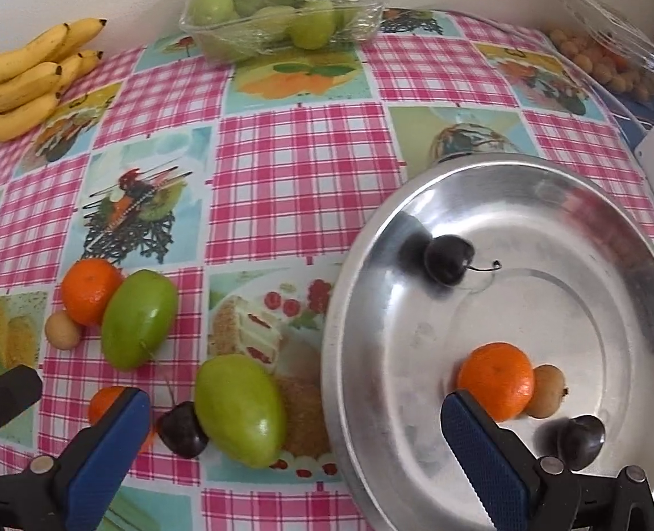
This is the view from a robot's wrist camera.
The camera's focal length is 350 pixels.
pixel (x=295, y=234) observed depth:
199 millimeters
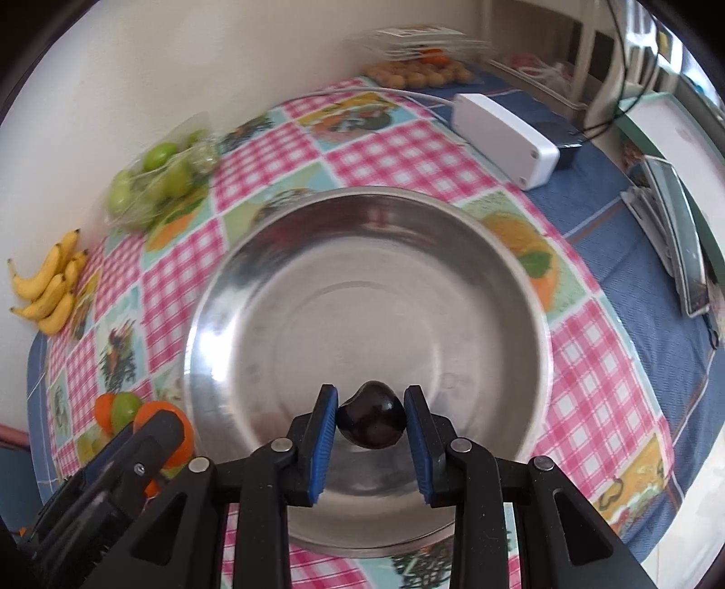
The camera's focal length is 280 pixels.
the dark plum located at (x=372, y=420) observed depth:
105 millimeters
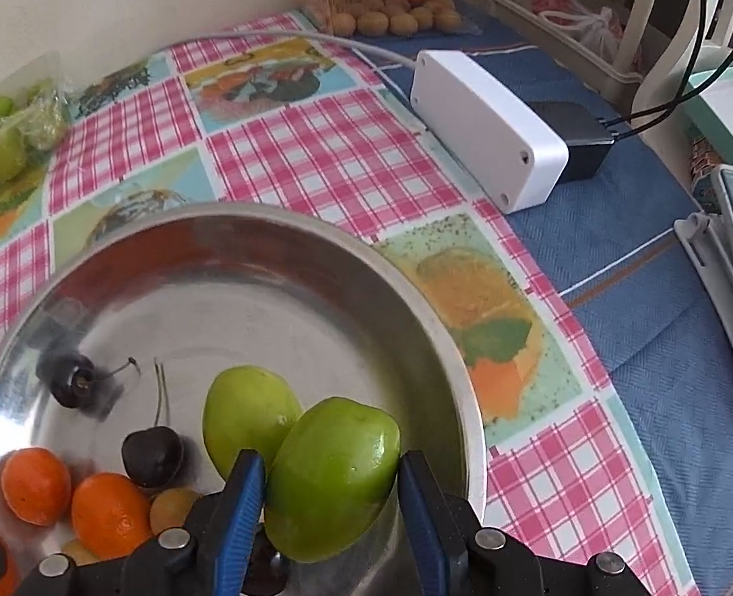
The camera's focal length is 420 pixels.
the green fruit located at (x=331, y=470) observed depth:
101 millimeters
